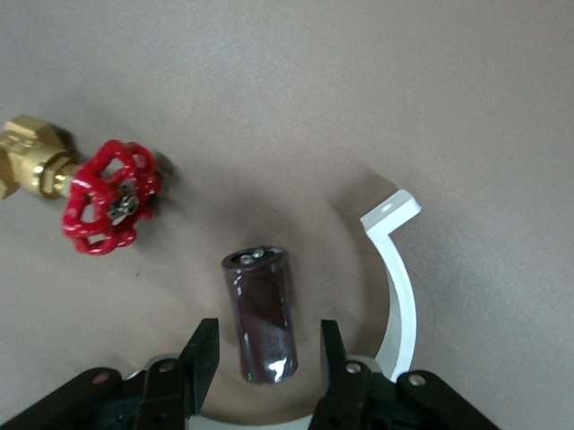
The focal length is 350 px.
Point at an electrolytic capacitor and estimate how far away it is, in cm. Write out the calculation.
Location: (262, 313)
Endpoints: (252, 248), (277, 382)
Apparent size = √((277 − 252)² + (382 − 248)²) = 136 px
Physical size ≈ 6.5 cm
Distance = focal length × physical size / apparent size = 350 × 6.5 / 136 = 16.7 cm
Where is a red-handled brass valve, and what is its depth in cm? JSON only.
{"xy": [100, 208], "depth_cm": 13.2}
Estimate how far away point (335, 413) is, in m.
0.087
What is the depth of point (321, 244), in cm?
17.9
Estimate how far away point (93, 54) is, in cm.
16.2
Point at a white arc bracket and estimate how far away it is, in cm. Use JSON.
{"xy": [397, 278], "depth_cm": 15.6}
